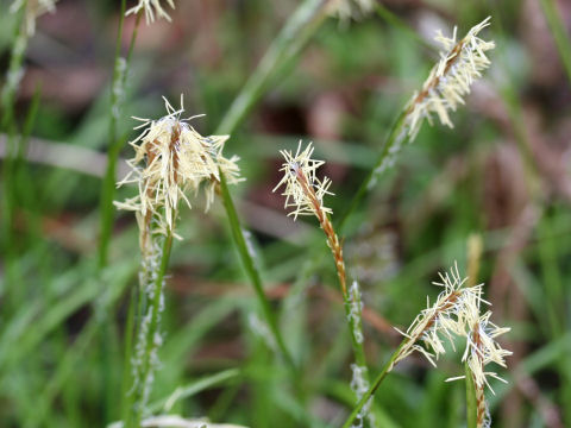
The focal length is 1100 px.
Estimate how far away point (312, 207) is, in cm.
12.2
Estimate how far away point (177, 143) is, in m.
0.120
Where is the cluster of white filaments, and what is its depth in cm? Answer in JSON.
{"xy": [441, 88], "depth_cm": 13.7}
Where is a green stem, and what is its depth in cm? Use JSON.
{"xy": [113, 138], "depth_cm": 16.5}
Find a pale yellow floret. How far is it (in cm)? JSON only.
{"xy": [174, 167], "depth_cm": 12.1}
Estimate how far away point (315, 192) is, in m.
0.124
